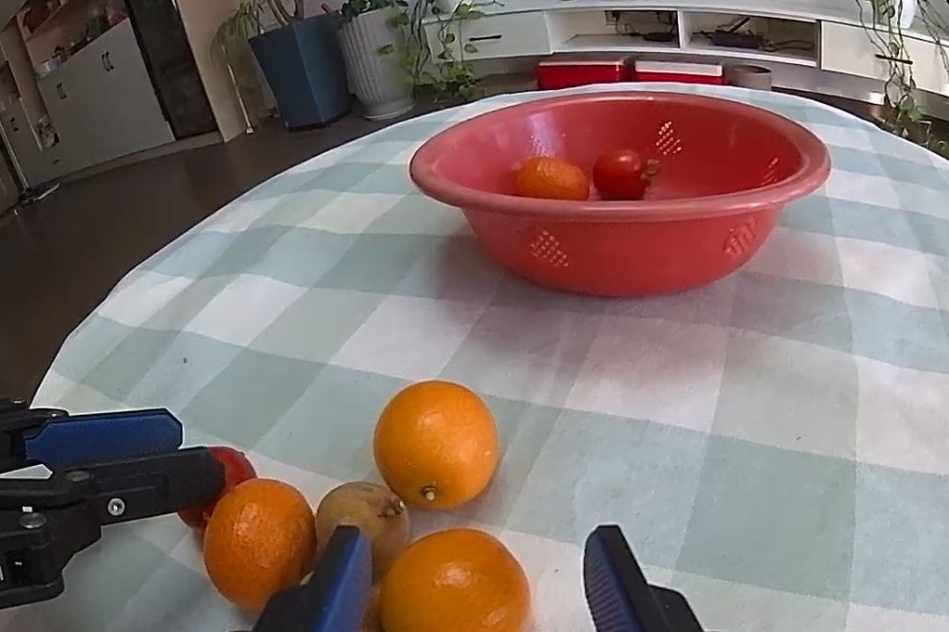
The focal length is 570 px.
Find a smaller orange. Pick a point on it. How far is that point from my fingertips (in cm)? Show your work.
Where the fingertips would meet: at (480, 554), depth ≈ 12.9 cm
Smaller orange: at (542, 176), depth ≈ 28.3 cm
Ahead = object depth − fingertip depth = 28.3 − 12.9 = 15.4 cm
Right of the fingertips ≈ 3.4 cm
Down from the fingertips ≈ -15.2 cm
Distance = √(ahead² + right² + down²) = √(15.4² + 3.4² + (-15.2)²) = 21.9 cm
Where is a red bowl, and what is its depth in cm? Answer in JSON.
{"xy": [733, 160], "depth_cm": 27.1}
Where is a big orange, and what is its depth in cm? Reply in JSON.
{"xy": [258, 536], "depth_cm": 14.4}
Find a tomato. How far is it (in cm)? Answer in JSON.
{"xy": [238, 461], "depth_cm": 18.2}
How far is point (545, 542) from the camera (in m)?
0.163
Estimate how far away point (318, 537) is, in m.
0.155
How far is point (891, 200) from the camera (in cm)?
27.6
